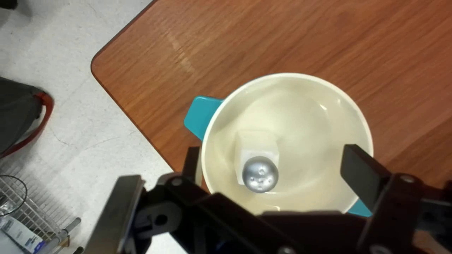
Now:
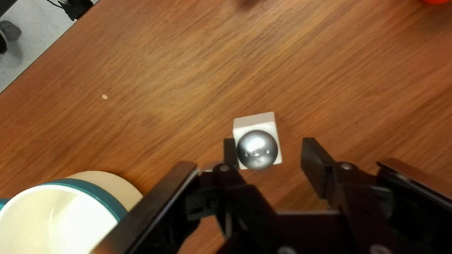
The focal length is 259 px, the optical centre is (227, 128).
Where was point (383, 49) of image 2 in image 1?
out of view
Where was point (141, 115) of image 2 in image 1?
[332, 13]
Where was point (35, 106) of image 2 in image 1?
[207, 8]
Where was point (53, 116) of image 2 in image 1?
[228, 19]
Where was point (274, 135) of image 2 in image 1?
moved
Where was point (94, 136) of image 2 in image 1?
[275, 40]
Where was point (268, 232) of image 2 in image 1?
on the gripper
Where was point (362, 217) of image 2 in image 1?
on the gripper
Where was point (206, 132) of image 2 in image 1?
[405, 29]
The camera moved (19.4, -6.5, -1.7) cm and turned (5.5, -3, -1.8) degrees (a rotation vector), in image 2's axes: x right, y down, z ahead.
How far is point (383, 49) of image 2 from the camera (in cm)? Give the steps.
Same point in image 1: out of view, so can't triangulate
Depth ≈ 22.2 cm
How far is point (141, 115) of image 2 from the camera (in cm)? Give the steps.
Same point in image 1: (332, 13)
Lens distortion: small
Corrected for the turn = (332, 13) rotated by (-5.5, 3, 1.8) degrees = (347, 43)
Shift in x = 347 − 141 = 206 px
Pixels from centre = 347 − 227 = 120 px
Depth = (focal length × move right − pixels from centre × move ahead) ÷ shift = (259 × 19.4 − 120 × (-1.7)) ÷ 206 = (5024.6 − (-204)) ÷ 206 = 5228.6 ÷ 206 = 25.4 cm
